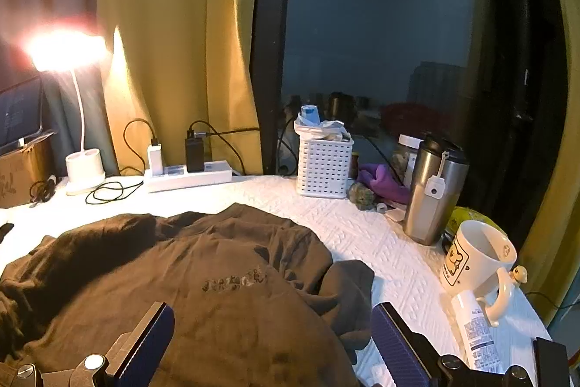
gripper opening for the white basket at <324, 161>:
9.4 centimetres
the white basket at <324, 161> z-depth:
47.3 centimetres
